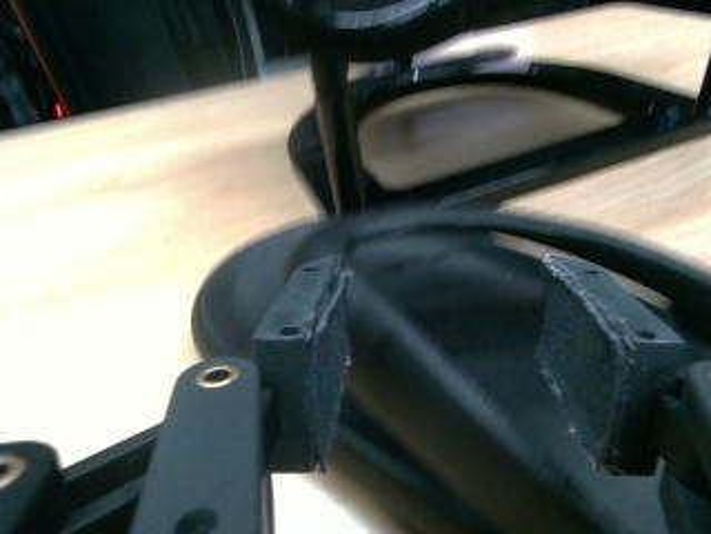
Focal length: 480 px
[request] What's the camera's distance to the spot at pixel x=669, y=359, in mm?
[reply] The spot at pixel x=669, y=359 sits about 65mm away.
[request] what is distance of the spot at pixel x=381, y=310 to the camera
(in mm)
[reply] It's 112mm away.
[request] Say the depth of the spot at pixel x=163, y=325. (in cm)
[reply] 22.4cm from the camera.
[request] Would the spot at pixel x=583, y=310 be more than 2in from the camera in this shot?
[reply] yes
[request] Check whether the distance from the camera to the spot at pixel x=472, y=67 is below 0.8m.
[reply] yes
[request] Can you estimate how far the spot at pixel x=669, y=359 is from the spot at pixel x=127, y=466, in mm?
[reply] ~77mm
